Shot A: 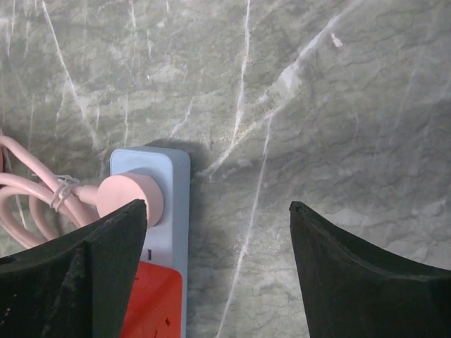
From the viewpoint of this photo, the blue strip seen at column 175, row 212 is 18.2 cm away.
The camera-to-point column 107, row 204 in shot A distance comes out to 17.4 cm.
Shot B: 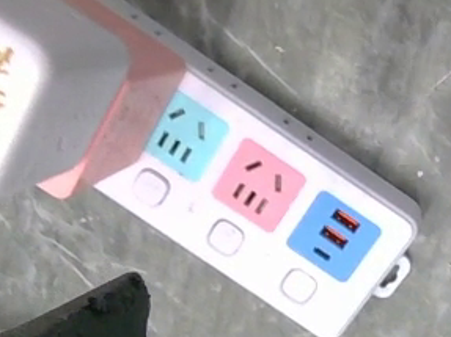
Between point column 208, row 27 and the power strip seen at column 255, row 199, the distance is 8.6 cm.
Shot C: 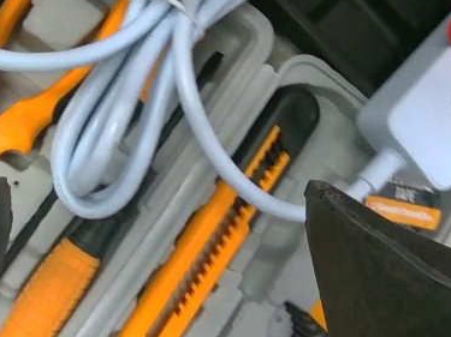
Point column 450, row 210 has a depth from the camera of 27.8 cm.
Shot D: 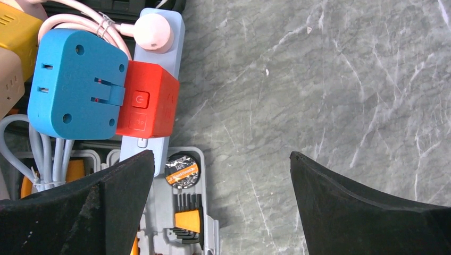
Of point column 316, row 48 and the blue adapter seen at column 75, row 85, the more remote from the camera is point column 316, row 48.
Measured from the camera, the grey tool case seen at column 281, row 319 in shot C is 25.9 cm away.
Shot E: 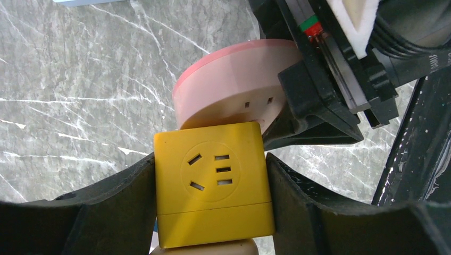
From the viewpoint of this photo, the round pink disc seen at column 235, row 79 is 11.2 cm away.
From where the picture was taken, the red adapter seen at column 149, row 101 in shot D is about 17.9 cm away.
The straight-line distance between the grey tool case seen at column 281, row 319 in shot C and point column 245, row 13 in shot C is 14.5 cm.
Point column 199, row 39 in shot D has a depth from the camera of 29.6 cm.
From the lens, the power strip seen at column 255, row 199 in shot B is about 32.0 cm away.
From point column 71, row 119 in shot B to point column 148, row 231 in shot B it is 15.1 cm.
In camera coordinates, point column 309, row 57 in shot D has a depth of 28.7 cm.
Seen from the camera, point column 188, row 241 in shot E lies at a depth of 10.8 cm.
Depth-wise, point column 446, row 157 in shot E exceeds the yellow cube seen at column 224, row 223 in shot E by 23.1 cm.
